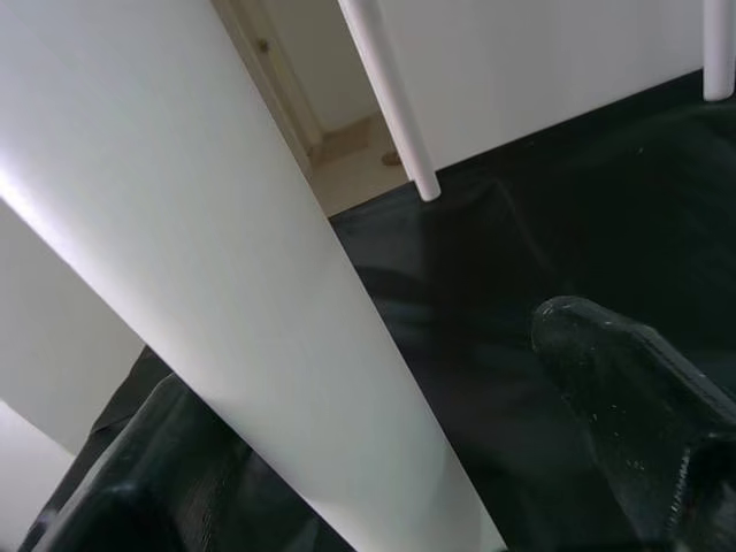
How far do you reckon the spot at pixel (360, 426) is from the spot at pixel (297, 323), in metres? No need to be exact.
approx. 0.02 metres
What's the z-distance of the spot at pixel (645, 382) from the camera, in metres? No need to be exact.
approx. 0.07 metres
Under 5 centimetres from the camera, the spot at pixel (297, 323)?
nope
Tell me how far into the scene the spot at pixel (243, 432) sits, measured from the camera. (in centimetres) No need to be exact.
approx. 7 centimetres
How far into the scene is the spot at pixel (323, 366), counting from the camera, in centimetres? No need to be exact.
approx. 7 centimetres
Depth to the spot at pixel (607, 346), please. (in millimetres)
approx. 76 millimetres
